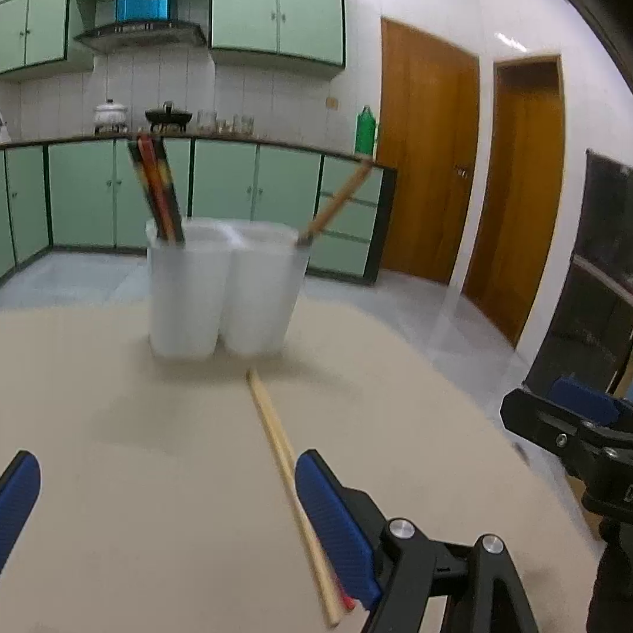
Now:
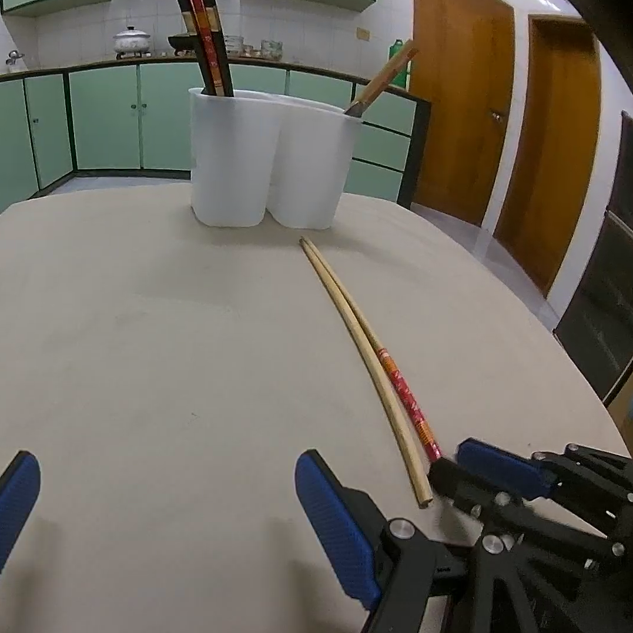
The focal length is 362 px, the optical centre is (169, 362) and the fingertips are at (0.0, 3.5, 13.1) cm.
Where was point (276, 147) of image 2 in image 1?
[225, 287]
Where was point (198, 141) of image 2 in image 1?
[155, 281]
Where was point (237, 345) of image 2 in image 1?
[179, 495]
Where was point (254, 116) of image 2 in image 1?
[203, 262]
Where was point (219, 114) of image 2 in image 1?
[172, 264]
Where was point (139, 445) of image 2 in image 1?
[98, 580]
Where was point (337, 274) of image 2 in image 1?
[279, 409]
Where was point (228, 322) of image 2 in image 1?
[172, 471]
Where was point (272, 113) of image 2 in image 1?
[221, 257]
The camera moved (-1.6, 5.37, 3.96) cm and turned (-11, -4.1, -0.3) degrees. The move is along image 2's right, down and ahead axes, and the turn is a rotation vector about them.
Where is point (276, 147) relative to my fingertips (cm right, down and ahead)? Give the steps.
Same point in image 1: (225, 287)
Lens distortion: too large to triangulate
Estimated depth ≈ 25.6 cm
Right of the camera ≈ 9.0 cm
Down from the camera ≈ -18.0 cm
Offset = (right, down, depth) - fingertips = (9.0, -18.0, 25.6) - (0.0, 3.5, 13.1) = (9.0, -21.5, 12.5) cm
If I closed now, would that point be between the fingertips? no
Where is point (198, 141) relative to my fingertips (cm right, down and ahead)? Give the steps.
Same point in image 1: (155, 281)
Lens distortion: too large to triangulate
Estimated depth ≈ 26.0 cm
Right of the camera ≈ 2.4 cm
Down from the camera ≈ -18.3 cm
Offset = (right, down, depth) - fingertips = (2.4, -18.3, 26.0) - (0.0, 3.5, 13.1) = (2.4, -21.8, 12.9) cm
If I closed now, would that point be between the fingertips? no
